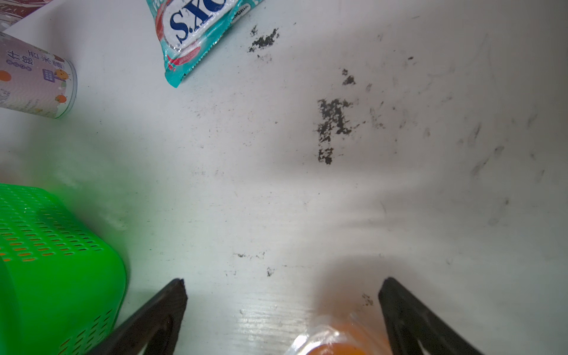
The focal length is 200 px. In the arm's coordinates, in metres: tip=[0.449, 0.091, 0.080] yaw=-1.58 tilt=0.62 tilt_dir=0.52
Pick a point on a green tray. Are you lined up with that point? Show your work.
Green tray: pixel (62, 271)
Where the gripper would land, going straight down: (311, 249)
Error right in the picture ~ -0.197 m
Error up in the picture ~ -0.022 m
Picture right, in the arm's axes = (cos(yaw), sin(yaw)) = (cos(-1.58), sin(-1.58)) = (-0.009, -1.000)
Picture up, in the arm's axes = (-sin(yaw), cos(yaw)) = (1.000, -0.009)
Move = error right * picture right + error up * picture up = -0.197 * (-0.009, -1.000) + (-0.022) * (1.000, -0.009) = (-0.020, 0.197) m
New position = tip + move = (0.449, 0.091) + (-0.020, 0.197) = (0.429, 0.288) m
Distance to move = sqrt((-0.020)**2 + 0.197**2) = 0.198 m
Lined up (within 0.02 m)? 0.198 >= 0.02, so no
